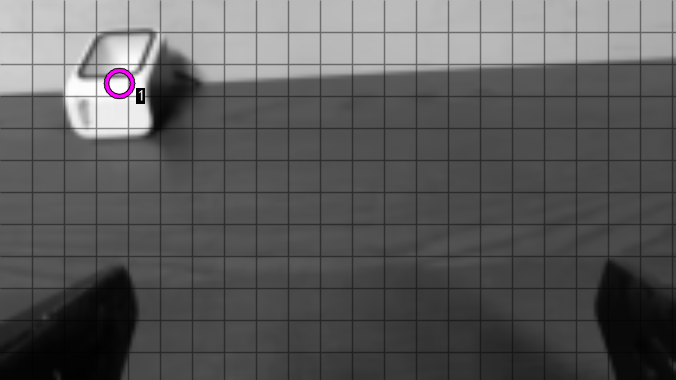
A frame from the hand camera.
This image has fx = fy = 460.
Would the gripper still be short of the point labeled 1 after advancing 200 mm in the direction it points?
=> yes
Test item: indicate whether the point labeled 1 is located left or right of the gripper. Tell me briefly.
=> Left, as far as I can tell.
